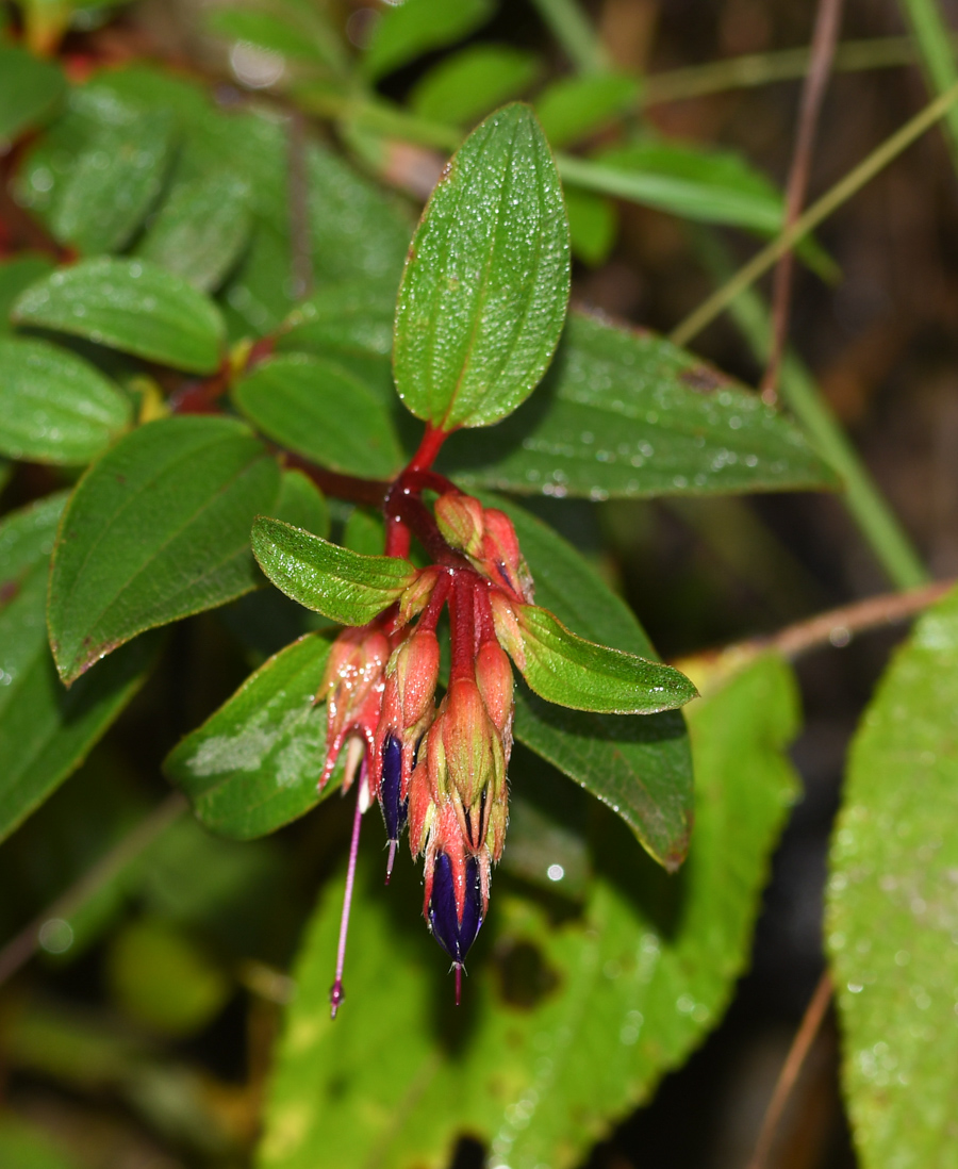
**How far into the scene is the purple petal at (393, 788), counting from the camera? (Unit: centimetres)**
The camera is 20 cm from the purple petal at (393, 788).

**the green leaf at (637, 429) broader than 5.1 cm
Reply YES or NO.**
NO

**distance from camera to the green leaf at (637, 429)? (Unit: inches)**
10 in from the camera.

